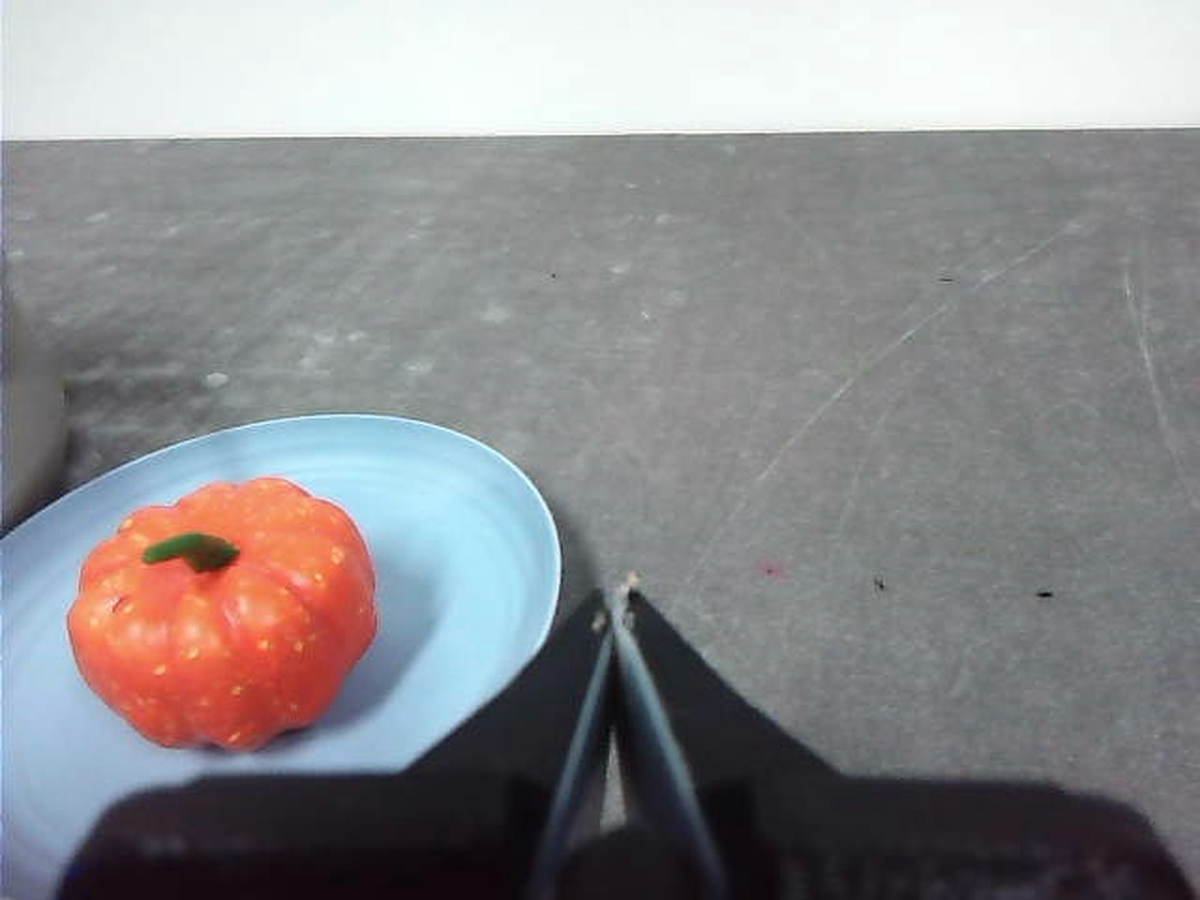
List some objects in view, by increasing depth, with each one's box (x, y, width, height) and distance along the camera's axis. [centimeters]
1. orange pumpkin: [68, 478, 309, 272]; 22.2 cm
2. light blue plate: [0, 416, 561, 484]; 30.8 cm

